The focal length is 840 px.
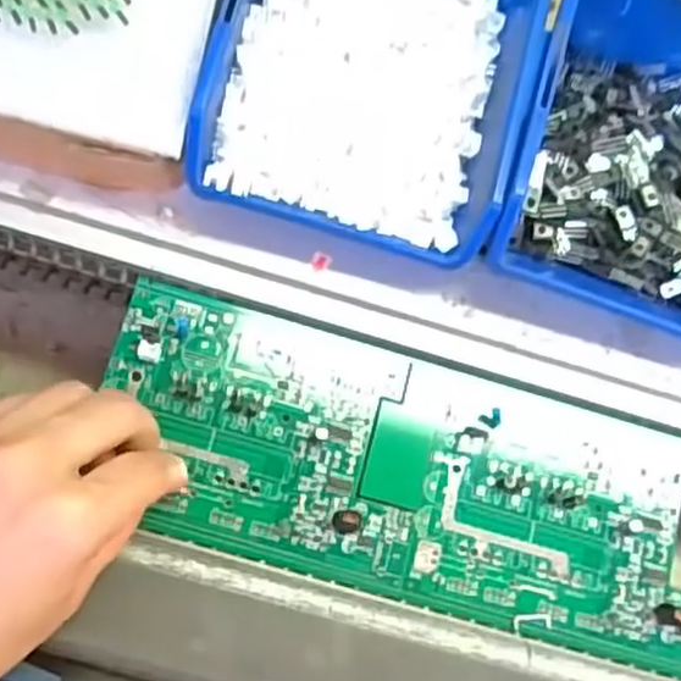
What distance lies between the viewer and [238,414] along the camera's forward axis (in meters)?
0.33

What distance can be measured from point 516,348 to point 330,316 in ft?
0.26

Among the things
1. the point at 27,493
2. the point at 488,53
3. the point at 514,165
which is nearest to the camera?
the point at 27,493

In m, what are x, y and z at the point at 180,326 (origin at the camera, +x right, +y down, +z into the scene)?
(-0.065, -0.006, 0.338)

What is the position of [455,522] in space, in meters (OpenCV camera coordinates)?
(0.046, 0.073, 0.336)

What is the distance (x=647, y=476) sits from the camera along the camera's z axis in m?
0.35

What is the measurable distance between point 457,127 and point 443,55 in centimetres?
2.9

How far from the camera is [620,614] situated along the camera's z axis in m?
0.34

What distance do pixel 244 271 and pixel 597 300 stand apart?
146 millimetres

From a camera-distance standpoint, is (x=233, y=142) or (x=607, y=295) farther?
(x=607, y=295)

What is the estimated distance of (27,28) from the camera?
0.30 m

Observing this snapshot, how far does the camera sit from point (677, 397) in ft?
1.17

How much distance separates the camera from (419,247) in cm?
33.0

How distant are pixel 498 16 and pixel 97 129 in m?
0.17

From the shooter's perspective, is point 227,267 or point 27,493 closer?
point 27,493

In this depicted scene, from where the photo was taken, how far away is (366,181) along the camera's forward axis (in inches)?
13.16

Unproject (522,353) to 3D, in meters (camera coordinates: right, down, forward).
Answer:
(0.075, 0.005, 0.349)

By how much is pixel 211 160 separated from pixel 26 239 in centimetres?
8.6

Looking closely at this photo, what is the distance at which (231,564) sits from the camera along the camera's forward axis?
31.4cm

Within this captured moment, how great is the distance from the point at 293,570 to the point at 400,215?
14.4 cm

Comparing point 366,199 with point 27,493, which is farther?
point 366,199

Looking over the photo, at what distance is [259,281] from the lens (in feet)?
1.12

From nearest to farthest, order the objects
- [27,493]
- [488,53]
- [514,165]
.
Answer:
1. [27,493]
2. [514,165]
3. [488,53]
